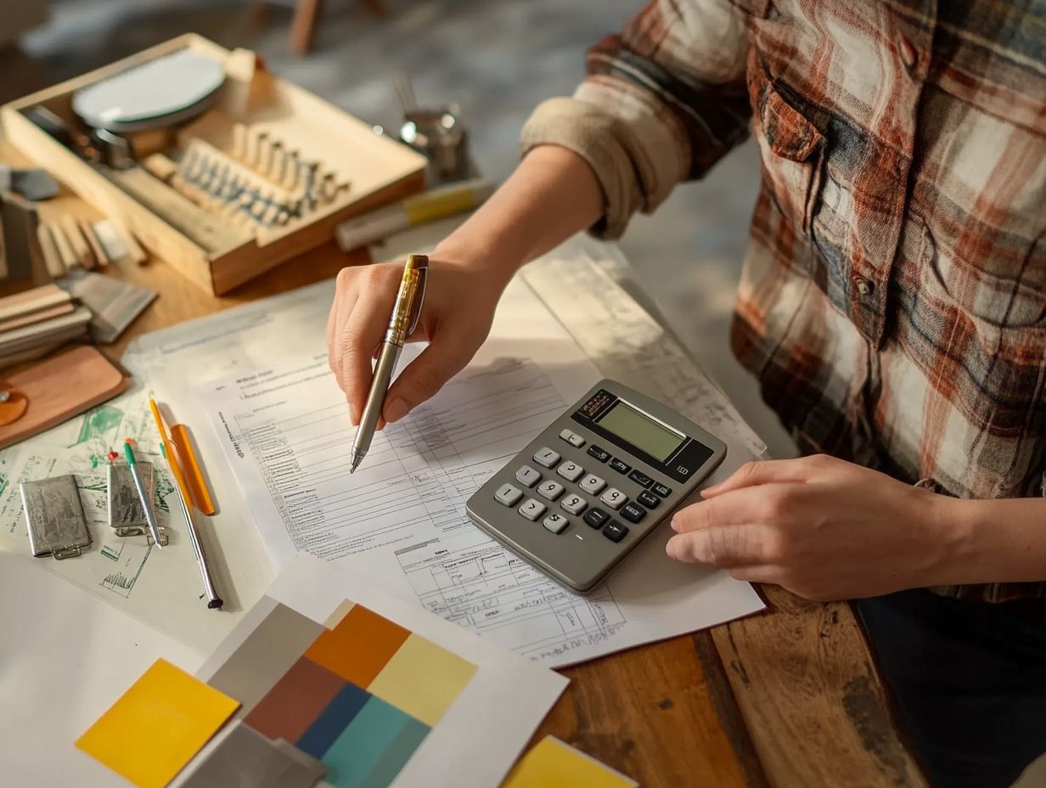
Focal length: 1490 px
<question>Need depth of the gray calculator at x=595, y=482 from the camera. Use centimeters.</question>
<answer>Somewhere near 78.8 centimeters.</answer>
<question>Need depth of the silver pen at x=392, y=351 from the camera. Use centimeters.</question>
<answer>Somewhere near 82.5 centimeters.</answer>
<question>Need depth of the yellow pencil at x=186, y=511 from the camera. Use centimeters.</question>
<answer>Somewhere near 79.6 centimeters.</answer>
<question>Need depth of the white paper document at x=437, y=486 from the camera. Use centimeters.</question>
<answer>Somewhere near 80.9 centimeters.</answer>
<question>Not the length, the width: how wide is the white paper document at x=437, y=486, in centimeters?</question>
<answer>Looks like 17.6 centimeters.</answer>
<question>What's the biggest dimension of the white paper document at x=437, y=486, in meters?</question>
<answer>0.320 meters or so.</answer>
